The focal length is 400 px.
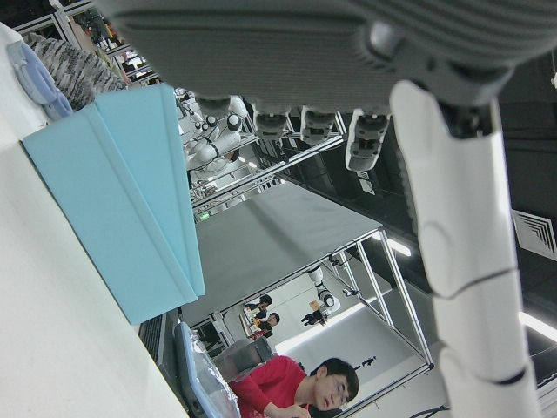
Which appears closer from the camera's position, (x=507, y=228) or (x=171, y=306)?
(x=507, y=228)

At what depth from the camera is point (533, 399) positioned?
0.117m

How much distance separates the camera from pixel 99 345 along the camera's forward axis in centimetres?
46.3

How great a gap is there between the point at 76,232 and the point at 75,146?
0.386 feet

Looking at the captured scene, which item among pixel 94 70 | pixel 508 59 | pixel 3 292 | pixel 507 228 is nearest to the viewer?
pixel 508 59

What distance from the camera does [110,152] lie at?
53.5 cm

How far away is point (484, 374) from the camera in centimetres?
10.5

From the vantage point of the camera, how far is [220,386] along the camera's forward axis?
93.3 centimetres

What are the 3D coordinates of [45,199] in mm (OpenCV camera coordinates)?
(-296, -10, 508)

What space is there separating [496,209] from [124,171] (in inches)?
20.69

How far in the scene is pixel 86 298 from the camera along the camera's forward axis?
19.25 inches

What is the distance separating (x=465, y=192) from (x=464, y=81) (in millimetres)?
25

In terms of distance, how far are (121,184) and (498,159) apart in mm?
534

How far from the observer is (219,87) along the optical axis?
0.094 meters

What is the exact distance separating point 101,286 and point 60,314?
14.4 centimetres

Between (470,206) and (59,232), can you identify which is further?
(59,232)

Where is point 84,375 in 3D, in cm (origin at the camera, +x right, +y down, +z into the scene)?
(-19.4, 16.7, 39.9)

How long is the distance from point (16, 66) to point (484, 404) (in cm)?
104.8

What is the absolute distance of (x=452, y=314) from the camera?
0.102m

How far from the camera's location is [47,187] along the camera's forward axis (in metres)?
0.534

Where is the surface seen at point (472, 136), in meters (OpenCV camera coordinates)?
(0.039, -0.014, 0.081)

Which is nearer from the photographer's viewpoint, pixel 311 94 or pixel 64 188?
pixel 311 94

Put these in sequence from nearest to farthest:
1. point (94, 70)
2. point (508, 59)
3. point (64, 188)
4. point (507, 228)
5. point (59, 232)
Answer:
point (508, 59) < point (507, 228) < point (59, 232) < point (64, 188) < point (94, 70)
